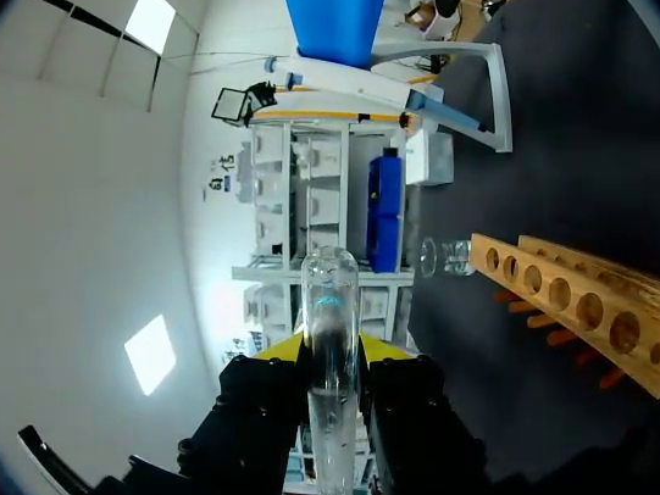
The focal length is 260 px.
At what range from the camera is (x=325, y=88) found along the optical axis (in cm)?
21.0

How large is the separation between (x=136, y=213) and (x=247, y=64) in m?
1.797

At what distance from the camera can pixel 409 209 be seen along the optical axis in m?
1.982

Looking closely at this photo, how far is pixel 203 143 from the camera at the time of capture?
2.245 meters

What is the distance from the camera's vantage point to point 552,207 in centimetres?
19.4

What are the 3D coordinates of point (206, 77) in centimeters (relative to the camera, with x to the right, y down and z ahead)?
(-132.2, -180.2, 207.2)

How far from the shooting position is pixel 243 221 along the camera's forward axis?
2404 millimetres

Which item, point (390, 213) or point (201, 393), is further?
point (201, 393)

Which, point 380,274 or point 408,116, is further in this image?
point 380,274

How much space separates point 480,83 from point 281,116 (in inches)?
61.36

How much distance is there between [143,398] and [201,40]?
12.388 feet

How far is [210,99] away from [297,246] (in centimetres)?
179.4

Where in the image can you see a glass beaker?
(439, 260)

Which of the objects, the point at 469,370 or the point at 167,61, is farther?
the point at 167,61

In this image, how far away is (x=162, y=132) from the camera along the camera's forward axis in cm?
190.0

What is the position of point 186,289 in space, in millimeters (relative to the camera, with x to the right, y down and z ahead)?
(-1626, 480, 2566)

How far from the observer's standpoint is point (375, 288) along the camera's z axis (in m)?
2.041

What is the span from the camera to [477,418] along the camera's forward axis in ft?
0.950
